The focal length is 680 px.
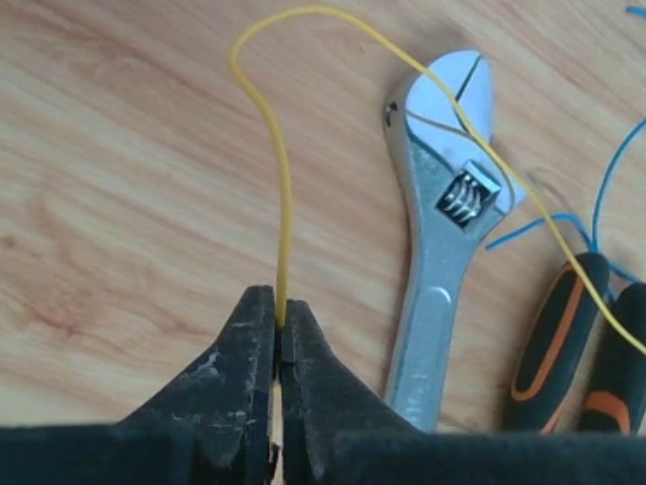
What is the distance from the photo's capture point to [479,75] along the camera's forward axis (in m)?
0.256

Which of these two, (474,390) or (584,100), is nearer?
(474,390)

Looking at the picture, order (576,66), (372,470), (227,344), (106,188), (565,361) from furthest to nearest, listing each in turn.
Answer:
(576,66) → (565,361) → (106,188) → (227,344) → (372,470)

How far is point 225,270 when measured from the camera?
0.229m

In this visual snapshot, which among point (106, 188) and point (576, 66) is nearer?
point (106, 188)

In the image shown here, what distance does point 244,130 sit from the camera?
23.1 centimetres

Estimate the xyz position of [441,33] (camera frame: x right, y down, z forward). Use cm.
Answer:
(4.6, -8.2, 26.6)

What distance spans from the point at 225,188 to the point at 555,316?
14.2cm

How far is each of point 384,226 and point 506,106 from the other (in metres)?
0.077

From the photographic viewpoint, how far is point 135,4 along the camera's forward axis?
0.701 feet

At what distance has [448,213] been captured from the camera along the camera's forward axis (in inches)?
10.09

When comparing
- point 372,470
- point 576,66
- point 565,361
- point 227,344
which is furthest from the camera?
point 576,66

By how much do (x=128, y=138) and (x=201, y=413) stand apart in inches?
5.91

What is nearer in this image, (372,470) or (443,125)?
(372,470)

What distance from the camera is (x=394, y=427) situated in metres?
0.078

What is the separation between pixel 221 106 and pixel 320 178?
44mm

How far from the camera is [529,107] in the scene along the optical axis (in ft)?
0.939

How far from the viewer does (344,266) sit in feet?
0.817

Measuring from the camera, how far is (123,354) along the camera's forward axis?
8.42 inches

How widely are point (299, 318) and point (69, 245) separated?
111mm

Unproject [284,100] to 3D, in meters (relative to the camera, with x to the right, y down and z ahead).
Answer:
(-0.014, -0.050, 0.237)

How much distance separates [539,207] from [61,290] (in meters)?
0.194

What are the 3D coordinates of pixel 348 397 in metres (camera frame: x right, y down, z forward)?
(0.003, 0.020, 0.090)
